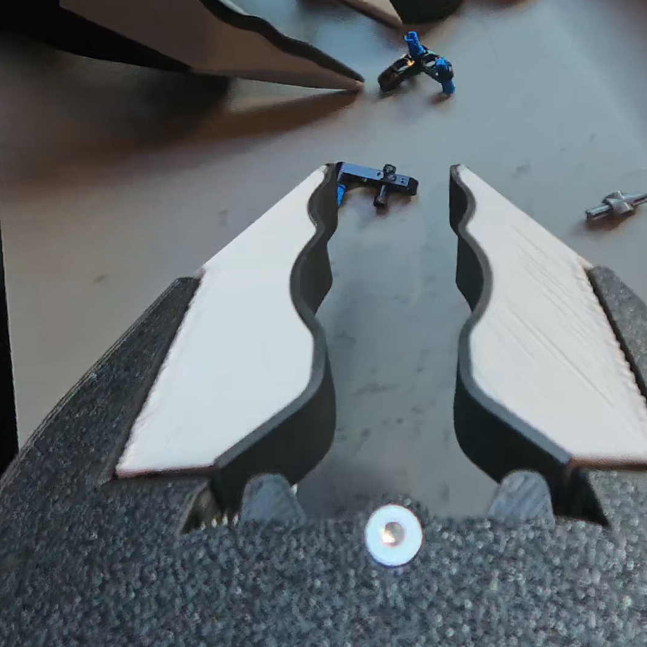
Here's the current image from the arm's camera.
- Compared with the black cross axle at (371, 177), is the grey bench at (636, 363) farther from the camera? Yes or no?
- no
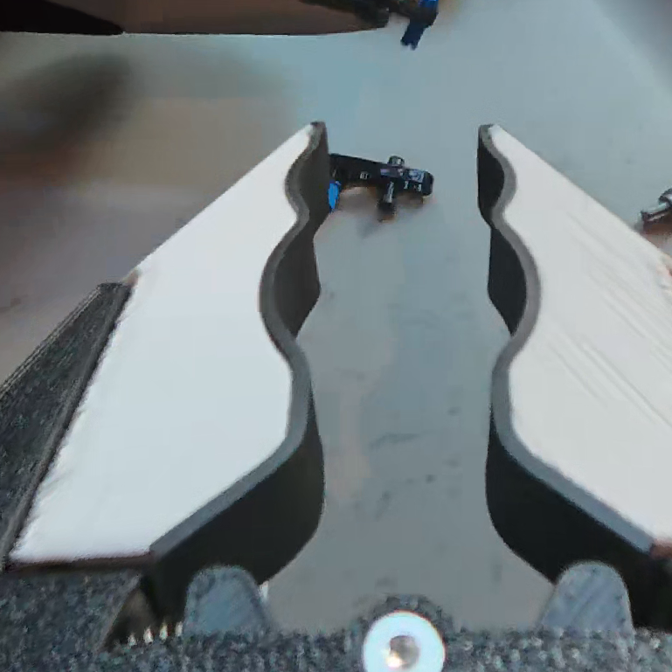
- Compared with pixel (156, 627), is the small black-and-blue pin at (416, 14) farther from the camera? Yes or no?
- yes
